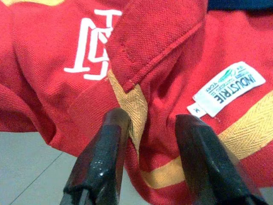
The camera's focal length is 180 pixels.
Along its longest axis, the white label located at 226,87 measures 1.6 inches.
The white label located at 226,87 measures 0.8 inches across.
